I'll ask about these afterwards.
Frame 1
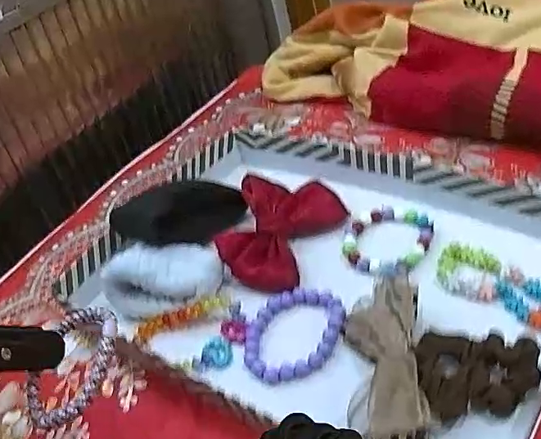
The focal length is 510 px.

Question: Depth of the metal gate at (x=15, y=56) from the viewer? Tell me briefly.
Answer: About 0.527 m from the camera.

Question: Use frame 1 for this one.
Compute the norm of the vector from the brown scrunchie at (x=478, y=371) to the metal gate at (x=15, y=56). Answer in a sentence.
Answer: It's about 0.576 m.

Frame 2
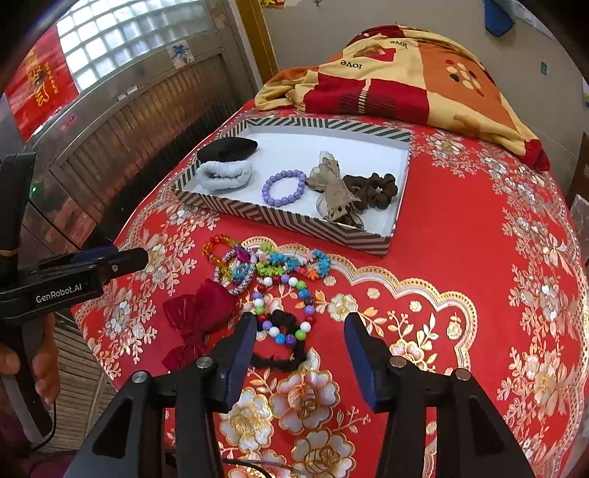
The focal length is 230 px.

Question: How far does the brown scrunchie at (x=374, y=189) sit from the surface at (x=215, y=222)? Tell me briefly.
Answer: Best guess: 0.219 m.

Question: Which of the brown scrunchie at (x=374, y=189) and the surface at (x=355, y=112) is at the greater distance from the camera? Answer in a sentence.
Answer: I'd go with the surface at (x=355, y=112).

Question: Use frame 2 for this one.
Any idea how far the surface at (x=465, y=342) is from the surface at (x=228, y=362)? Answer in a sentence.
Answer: They're about 0.209 m apart.

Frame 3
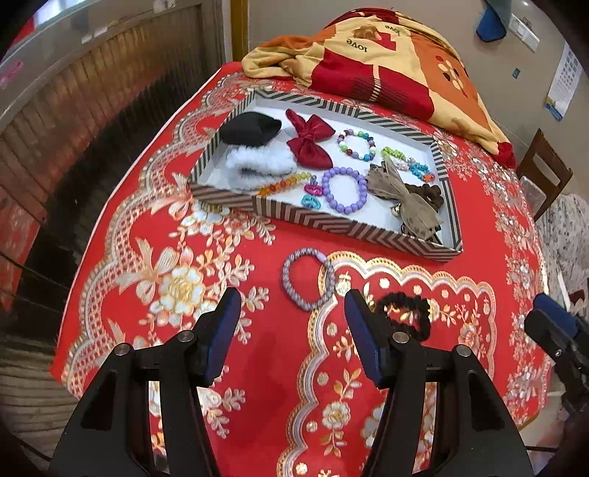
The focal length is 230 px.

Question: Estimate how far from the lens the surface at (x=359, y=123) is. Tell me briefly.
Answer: About 0.339 m.

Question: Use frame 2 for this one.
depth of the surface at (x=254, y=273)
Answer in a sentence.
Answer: The camera is 0.246 m from the surface at (x=254, y=273).

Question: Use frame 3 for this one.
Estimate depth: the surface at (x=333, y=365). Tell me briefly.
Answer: Approximately 0.190 m.

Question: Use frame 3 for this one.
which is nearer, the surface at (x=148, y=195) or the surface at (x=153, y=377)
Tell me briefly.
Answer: The surface at (x=153, y=377).

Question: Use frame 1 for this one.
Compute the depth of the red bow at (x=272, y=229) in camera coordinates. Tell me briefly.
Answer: Looks like 0.367 m.

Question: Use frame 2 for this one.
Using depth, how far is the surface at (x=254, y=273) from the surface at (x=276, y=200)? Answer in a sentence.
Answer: I get 0.101 m.

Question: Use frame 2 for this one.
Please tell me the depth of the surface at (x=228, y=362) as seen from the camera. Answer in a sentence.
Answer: The camera is 0.079 m from the surface at (x=228, y=362).

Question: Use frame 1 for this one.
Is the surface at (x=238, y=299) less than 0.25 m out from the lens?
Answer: no

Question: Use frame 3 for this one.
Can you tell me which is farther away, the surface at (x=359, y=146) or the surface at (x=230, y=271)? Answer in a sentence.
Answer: The surface at (x=359, y=146) is the farther one.

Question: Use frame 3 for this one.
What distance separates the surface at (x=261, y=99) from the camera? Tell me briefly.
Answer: About 0.336 m from the camera.

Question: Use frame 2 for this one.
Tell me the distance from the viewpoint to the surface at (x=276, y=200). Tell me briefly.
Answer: 0.285 m or so.

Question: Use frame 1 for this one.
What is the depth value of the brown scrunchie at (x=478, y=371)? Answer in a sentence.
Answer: It's roughly 0.238 m from the lens.

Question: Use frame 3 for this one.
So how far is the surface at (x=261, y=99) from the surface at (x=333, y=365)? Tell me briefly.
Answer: Around 0.402 m, point to point.

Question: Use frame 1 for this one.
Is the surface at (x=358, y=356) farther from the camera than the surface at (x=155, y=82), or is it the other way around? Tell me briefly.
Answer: Looks like the surface at (x=155, y=82).

